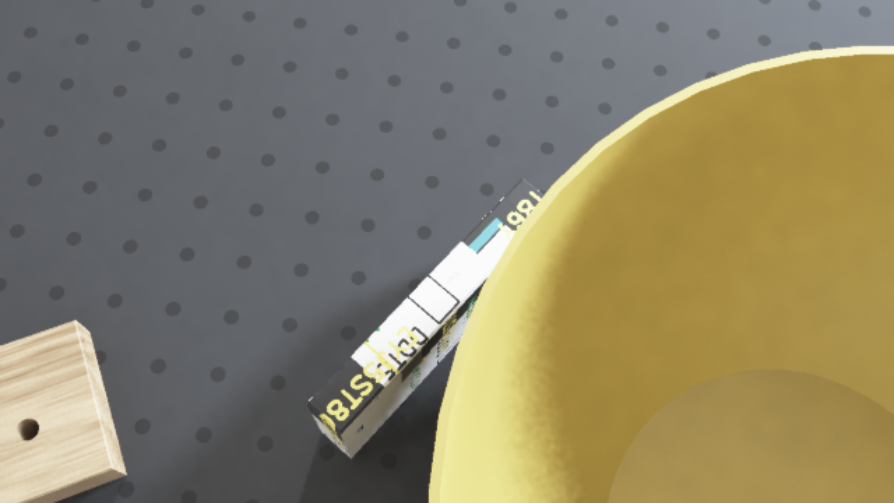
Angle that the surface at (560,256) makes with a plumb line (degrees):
14°
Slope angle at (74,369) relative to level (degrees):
0°
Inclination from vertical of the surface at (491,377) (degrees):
19°
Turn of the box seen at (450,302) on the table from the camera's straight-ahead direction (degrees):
37°
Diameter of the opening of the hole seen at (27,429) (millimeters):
7 millimeters
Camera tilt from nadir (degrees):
22°
